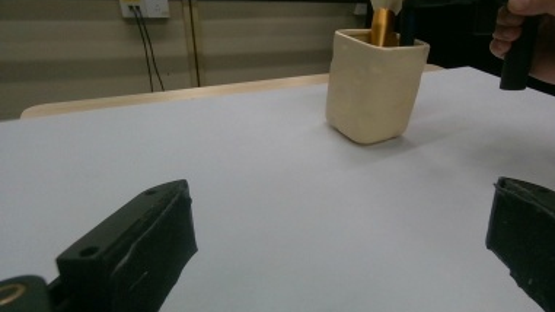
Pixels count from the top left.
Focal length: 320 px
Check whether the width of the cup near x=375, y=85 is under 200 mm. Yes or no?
Yes.
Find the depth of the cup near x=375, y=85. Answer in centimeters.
31.2
